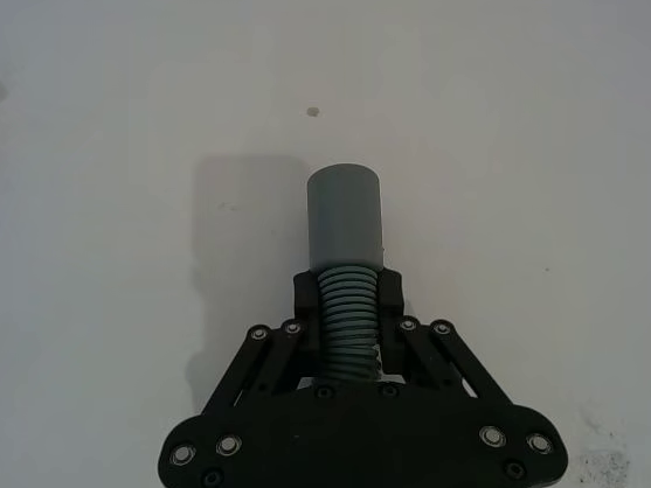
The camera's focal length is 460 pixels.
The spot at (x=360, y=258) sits 16.5 centimeters from the camera.
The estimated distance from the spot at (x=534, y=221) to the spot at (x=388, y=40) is 11.0 centimeters.
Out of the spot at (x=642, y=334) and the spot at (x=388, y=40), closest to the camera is the spot at (x=642, y=334).
